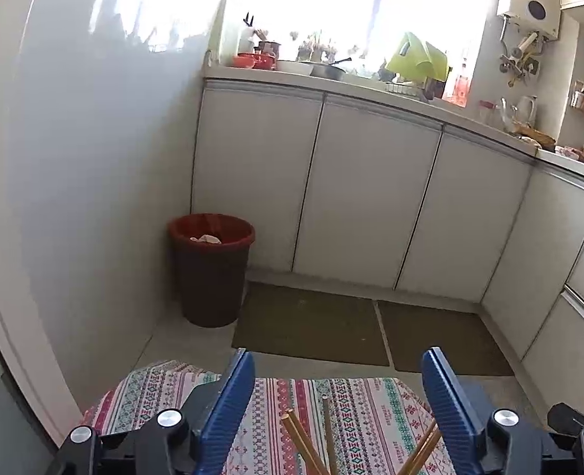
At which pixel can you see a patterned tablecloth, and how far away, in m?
(268,467), 0.356 m

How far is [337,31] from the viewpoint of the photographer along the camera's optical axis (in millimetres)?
1399

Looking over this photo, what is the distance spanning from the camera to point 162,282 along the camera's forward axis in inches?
38.42

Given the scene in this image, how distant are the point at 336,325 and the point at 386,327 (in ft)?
0.634

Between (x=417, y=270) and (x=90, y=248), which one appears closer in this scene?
(x=90, y=248)

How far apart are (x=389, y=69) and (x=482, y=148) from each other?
0.570 m

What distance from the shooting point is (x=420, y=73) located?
1.179m

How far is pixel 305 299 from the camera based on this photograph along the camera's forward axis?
122.1 cm

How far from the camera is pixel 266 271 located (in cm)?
123.0

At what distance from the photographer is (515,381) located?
0.867 metres

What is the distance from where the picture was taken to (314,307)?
1172mm

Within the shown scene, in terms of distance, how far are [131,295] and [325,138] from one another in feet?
2.429

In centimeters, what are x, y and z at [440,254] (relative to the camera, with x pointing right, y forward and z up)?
(55.8, 113.8, -5.6)

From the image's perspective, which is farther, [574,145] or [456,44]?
[456,44]

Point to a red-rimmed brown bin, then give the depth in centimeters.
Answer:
(212,275), 92.4 centimeters

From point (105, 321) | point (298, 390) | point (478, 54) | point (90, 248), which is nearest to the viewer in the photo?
point (298, 390)

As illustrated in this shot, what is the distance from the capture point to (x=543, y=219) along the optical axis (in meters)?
0.872

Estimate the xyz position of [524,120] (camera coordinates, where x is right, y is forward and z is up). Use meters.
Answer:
(1.107, 1.229, 0.627)

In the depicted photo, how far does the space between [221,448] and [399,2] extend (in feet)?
6.181
